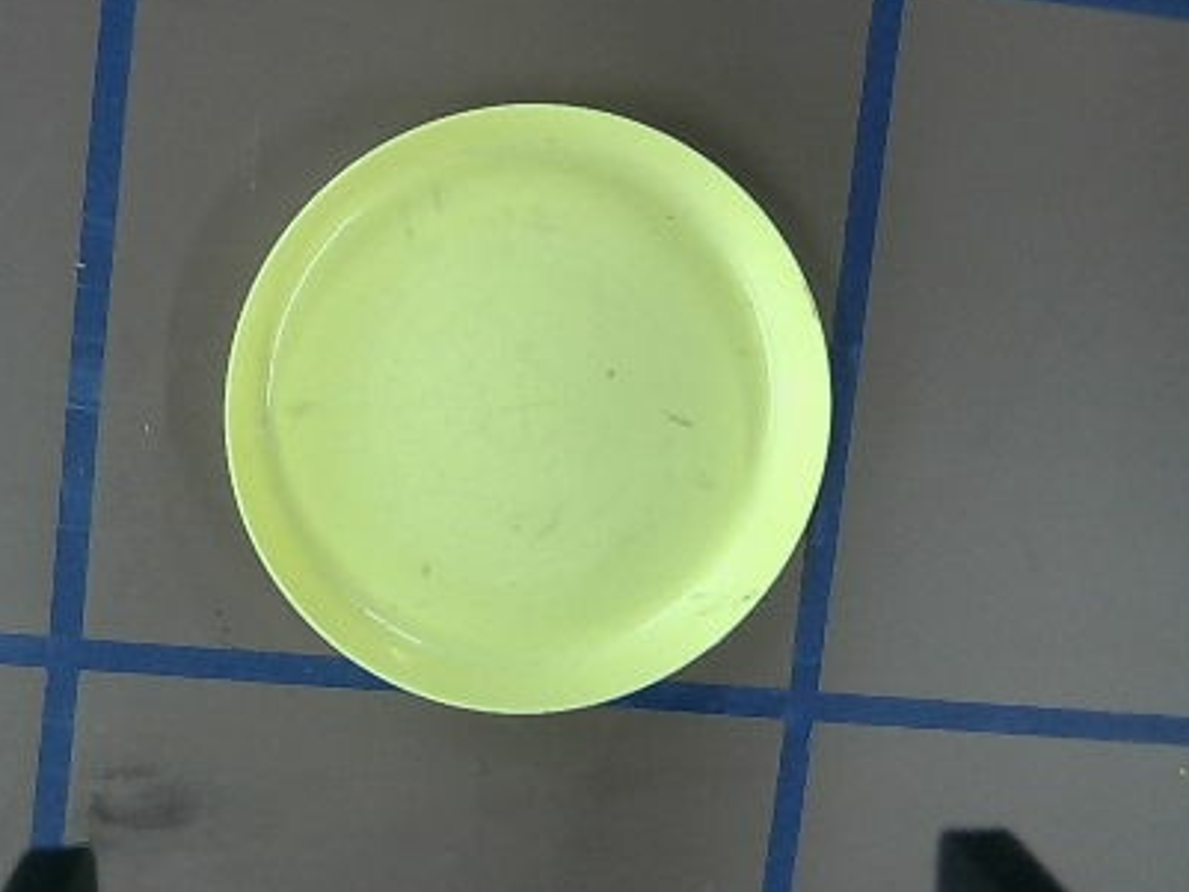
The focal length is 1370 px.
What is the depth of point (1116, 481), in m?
0.453
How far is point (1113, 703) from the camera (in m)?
0.461
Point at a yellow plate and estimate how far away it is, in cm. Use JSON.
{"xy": [532, 395], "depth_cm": 42.8}
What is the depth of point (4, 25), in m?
0.405
